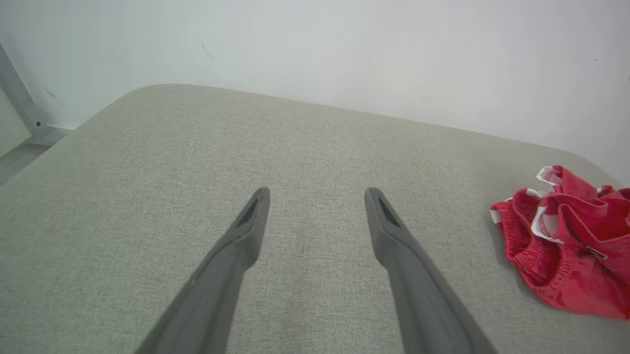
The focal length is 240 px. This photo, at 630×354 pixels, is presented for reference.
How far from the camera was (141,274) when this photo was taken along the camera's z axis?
18.6cm

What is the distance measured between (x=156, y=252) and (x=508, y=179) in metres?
0.46

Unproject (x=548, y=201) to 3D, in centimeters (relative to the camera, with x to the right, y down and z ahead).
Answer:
(21.9, 3.0, 21.4)

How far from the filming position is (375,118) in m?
0.45

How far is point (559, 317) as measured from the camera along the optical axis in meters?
0.21

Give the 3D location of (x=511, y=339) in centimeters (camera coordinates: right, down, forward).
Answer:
(17.1, 14.7, 19.5)

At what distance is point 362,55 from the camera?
55.3cm

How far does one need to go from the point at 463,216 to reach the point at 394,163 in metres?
0.10

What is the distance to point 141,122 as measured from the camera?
32.8 cm

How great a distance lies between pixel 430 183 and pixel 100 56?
778mm

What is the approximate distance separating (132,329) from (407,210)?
0.26 m

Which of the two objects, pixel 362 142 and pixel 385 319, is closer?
pixel 385 319

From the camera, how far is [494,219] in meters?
0.28

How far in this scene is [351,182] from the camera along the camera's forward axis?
28.4 centimetres

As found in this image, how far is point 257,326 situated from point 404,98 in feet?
1.98

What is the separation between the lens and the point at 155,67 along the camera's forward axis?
0.58 metres

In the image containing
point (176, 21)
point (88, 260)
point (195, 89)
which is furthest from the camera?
point (176, 21)

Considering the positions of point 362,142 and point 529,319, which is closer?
point 529,319

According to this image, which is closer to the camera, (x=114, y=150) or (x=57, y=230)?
(x=57, y=230)

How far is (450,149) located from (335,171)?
0.22 m

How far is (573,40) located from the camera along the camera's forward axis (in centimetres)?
52.0

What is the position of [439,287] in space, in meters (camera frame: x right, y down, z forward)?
(0.032, 0.030, 0.060)

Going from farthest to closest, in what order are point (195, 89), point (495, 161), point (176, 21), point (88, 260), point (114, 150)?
point (176, 21), point (195, 89), point (495, 161), point (114, 150), point (88, 260)
